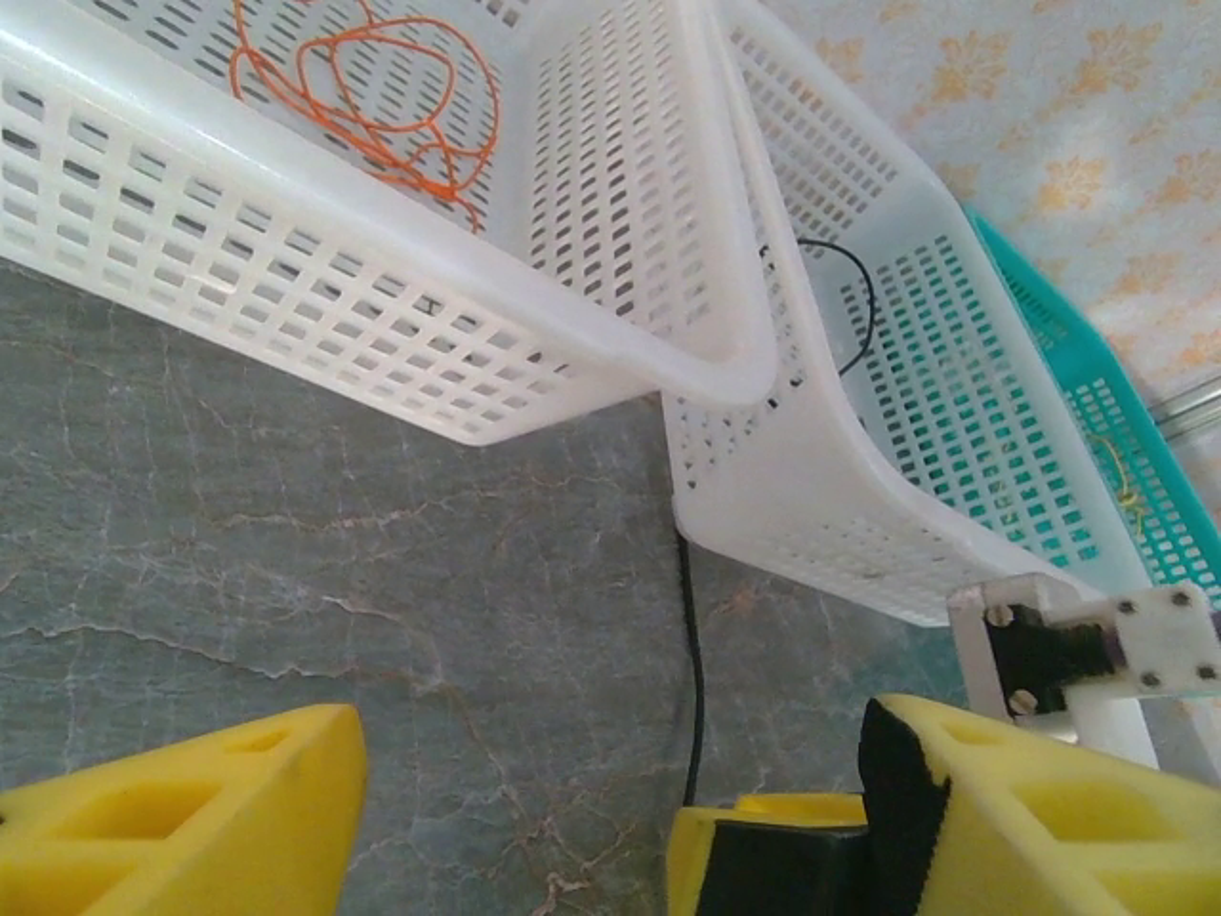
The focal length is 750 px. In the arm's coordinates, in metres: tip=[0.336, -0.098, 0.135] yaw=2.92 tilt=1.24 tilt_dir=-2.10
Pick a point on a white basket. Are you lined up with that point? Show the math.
White basket: at (607, 287)
Spot straight below the gripper: (254, 876)
Error right in the picture ≈ 0.050 m
Error up in the picture ≈ 0.187 m
Picture right, in the arm's axes = (cos(yaw), sin(yaw)) = (cos(2.92), sin(2.92)) = (-0.976, 0.220)
Picture up, in the arm's axes = (-sin(yaw), cos(yaw)) = (-0.220, -0.976)
Move = error right · picture right + error up · picture up = 0.050 · (-0.976, 0.220) + 0.187 · (-0.220, -0.976) = (-0.090, -0.172) m
New position = tip + move = (0.336, -0.098) + (-0.090, -0.172) = (0.246, -0.270) m
Length of the move = √((-0.090)² + (-0.172)²) = 0.194 m
Lined up (within 0.02 m)? 0.194 ≥ 0.02, so no
